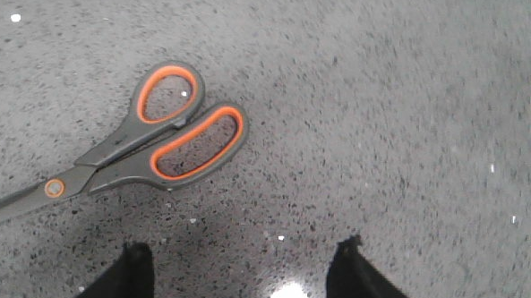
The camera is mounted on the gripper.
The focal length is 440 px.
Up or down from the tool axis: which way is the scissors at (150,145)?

Down.

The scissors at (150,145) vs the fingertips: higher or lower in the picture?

Higher.

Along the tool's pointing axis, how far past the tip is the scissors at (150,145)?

16.5 cm.

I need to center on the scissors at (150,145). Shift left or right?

Left.

